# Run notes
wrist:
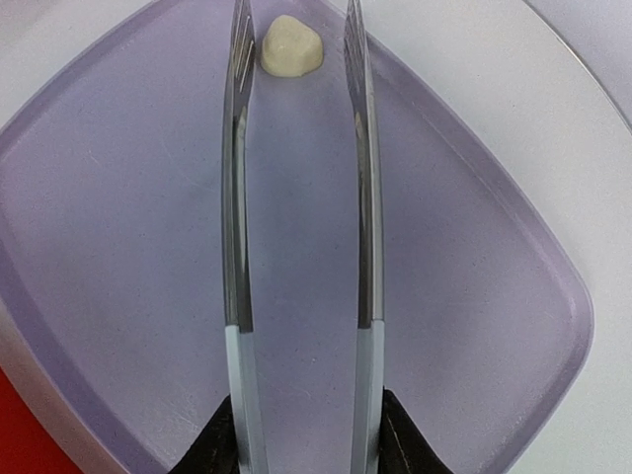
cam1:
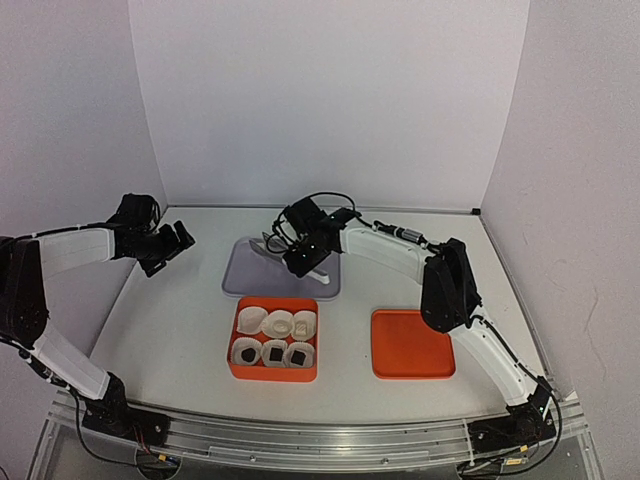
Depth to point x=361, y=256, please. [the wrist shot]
0.142 m

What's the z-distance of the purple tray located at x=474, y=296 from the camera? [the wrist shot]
0.145 m

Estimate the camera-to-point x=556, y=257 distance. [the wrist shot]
0.151 m

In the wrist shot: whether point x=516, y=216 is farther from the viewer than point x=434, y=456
yes

